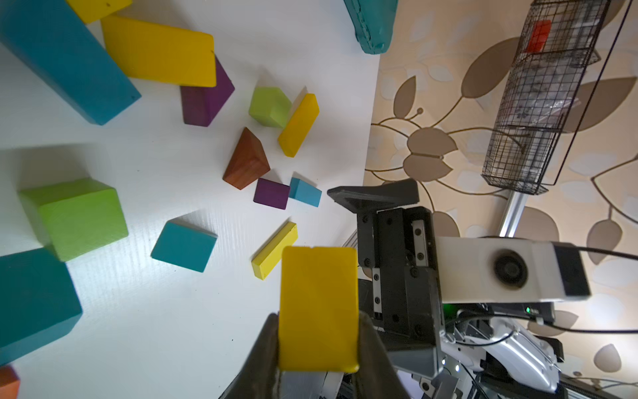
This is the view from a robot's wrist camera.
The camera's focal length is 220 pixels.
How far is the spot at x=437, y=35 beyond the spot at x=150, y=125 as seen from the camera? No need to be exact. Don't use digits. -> forty-three centimetres
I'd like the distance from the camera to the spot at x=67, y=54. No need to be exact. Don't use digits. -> eleven centimetres
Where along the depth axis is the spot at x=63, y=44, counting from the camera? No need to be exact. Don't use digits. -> eleven centimetres
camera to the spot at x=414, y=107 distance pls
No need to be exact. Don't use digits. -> sixty-five centimetres
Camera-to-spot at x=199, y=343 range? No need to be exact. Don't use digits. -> twenty-four centimetres
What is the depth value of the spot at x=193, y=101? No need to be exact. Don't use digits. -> seventeen centimetres
